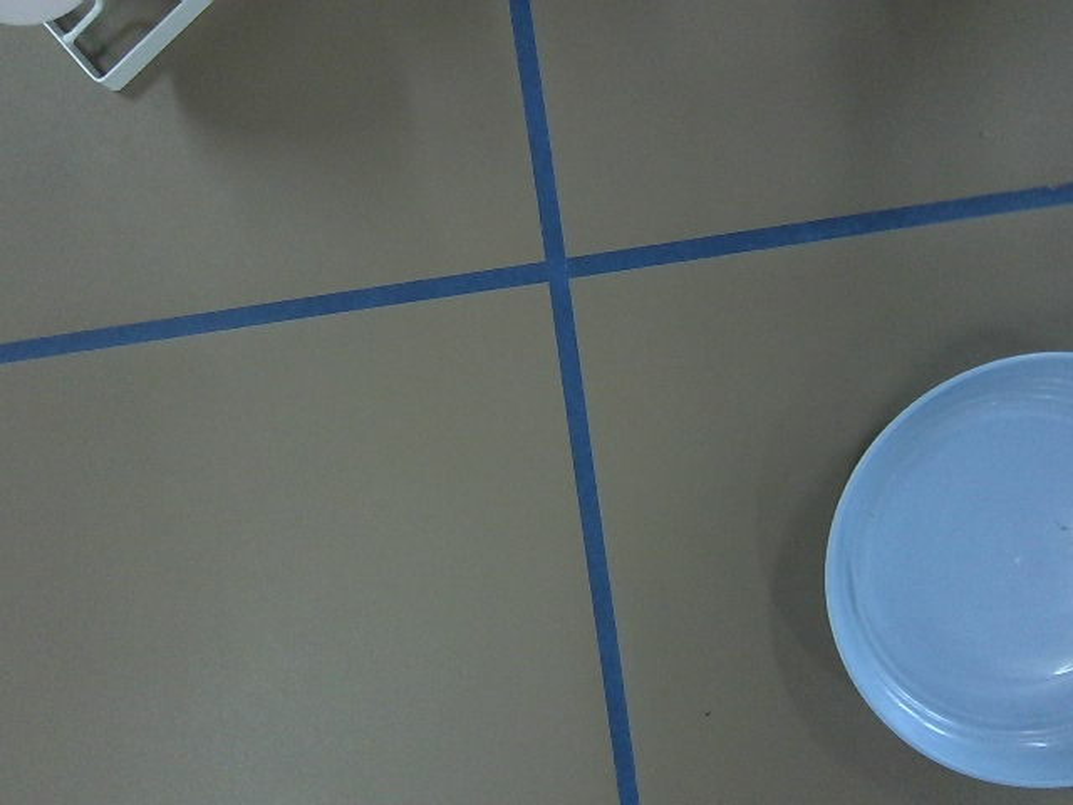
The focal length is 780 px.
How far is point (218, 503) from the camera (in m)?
0.393
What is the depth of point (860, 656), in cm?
36.9
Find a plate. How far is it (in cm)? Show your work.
Pixel: (951, 529)
Edges: (948, 381), (948, 767)
Size in the image = 767 - 381 = 386 px
Actual size ~ 18.3 cm
Distance from the camera = focal length * actual size / size in the image = 780 * 18.3 / 386 = 37.0 cm
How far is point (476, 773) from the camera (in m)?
0.397
